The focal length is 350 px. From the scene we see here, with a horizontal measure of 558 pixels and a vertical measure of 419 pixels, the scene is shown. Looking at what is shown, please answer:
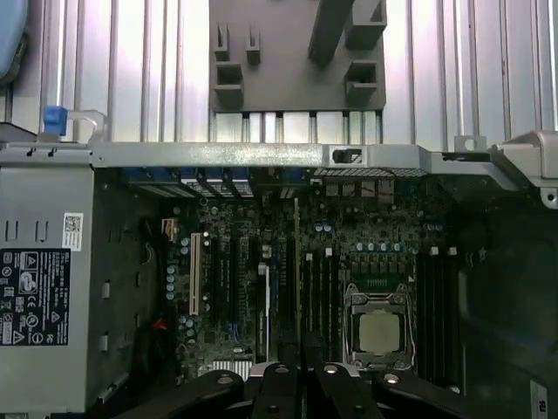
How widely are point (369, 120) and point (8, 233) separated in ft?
1.195

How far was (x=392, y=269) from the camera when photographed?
37.6cm

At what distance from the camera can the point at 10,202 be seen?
230 mm

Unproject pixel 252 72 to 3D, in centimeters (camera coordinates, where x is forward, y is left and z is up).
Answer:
(40.5, 3.1, 16.7)

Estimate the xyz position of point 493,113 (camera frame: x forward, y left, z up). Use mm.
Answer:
(415, -261, 122)

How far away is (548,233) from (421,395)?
22.2 cm

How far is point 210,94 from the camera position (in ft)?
1.334

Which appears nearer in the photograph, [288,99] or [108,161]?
[108,161]

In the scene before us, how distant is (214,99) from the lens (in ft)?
1.326

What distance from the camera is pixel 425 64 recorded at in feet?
1.369

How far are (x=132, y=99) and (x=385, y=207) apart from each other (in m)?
0.320

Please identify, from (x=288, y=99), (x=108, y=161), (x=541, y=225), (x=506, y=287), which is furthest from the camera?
(x=288, y=99)

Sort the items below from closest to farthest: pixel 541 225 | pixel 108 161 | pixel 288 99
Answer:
pixel 108 161 < pixel 541 225 < pixel 288 99

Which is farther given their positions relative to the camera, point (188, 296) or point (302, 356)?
point (188, 296)

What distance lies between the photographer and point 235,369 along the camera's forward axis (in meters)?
0.359

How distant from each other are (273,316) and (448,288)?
0.644ft

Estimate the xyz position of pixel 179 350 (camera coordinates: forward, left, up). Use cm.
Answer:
(36.6, 10.6, -14.6)

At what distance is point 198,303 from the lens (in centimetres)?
35.9

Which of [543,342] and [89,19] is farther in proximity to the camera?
[89,19]

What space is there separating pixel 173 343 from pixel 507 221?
13.48 inches

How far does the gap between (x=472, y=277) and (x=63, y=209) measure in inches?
14.99

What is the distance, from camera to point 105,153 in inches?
9.09

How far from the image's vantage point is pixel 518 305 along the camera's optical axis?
11.43 inches
